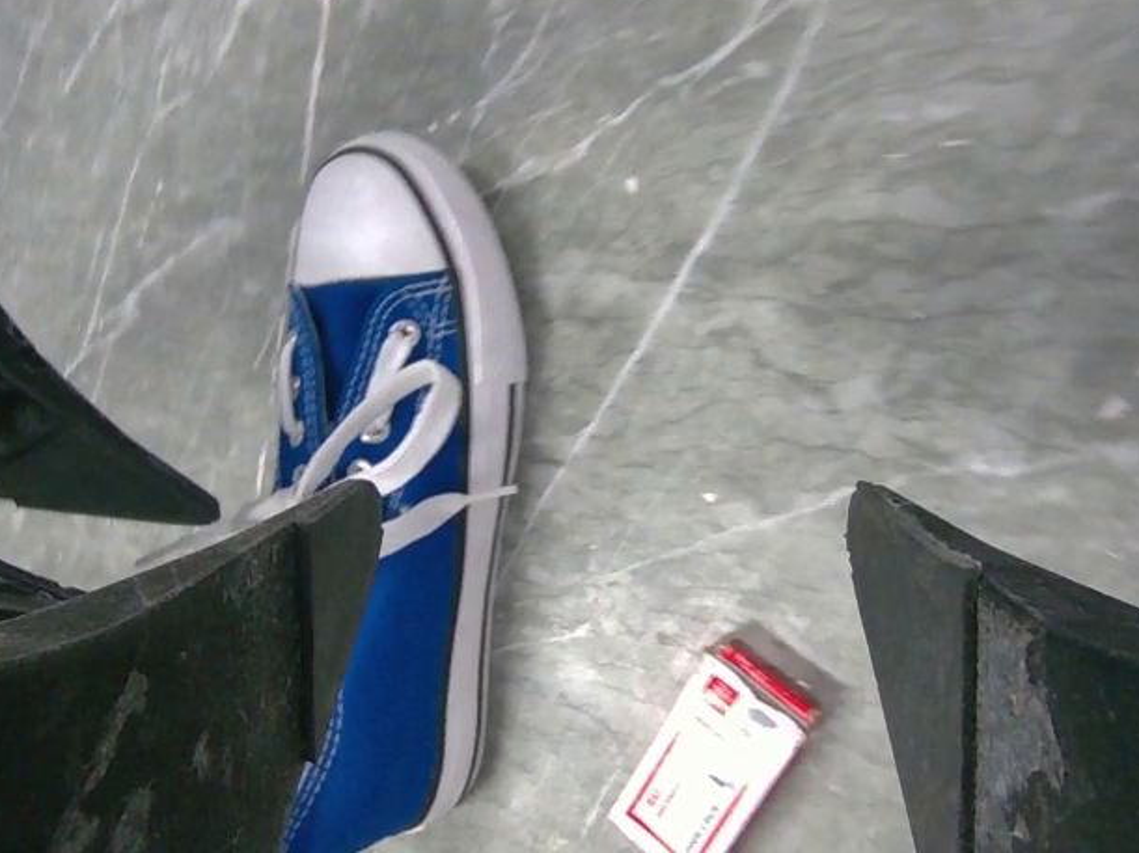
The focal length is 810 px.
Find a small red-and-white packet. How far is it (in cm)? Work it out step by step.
Pixel: (746, 712)
Edge pixels: (667, 718), (773, 785)
Size in pixels = √((773 − 667)² + (785 − 718)²) = 125 px
Physical size ≈ 3.7 cm
Depth = focal length × physical size / size in pixels = 810 × 3.7 / 125 = 24.0 cm
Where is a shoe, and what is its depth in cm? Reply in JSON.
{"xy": [399, 364], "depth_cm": 26.4}
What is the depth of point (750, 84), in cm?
25.5
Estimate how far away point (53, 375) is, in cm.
26.0
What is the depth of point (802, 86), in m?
0.247
